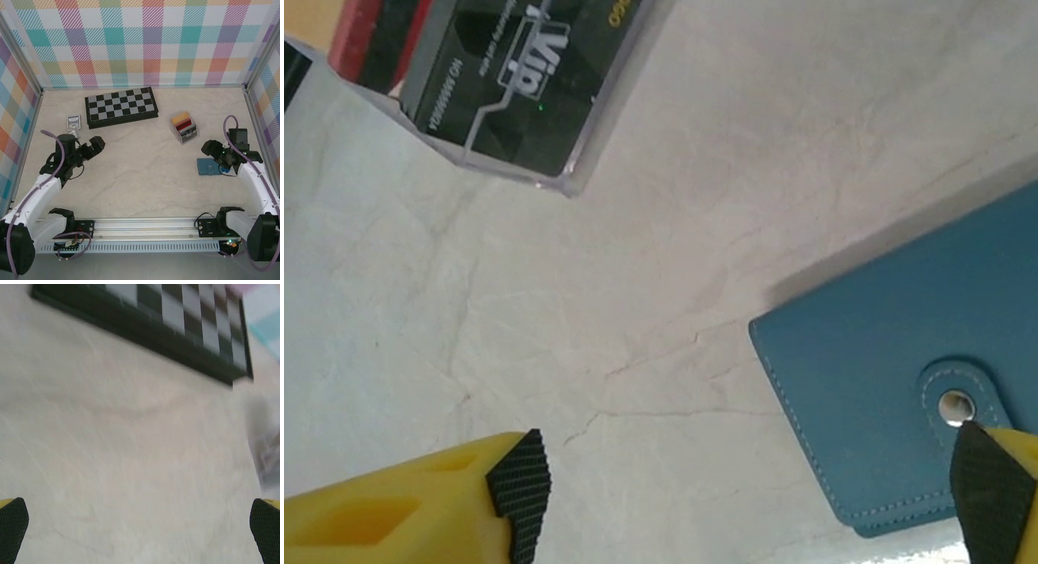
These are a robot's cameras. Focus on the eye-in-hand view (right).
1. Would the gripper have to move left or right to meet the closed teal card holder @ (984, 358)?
The closed teal card holder @ (984, 358)? right.
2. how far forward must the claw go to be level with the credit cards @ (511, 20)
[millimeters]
Roughly 142 mm.
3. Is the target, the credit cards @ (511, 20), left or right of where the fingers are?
Left, that's it.
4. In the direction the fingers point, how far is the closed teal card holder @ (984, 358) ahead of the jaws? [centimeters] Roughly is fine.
Around 6 cm to go.
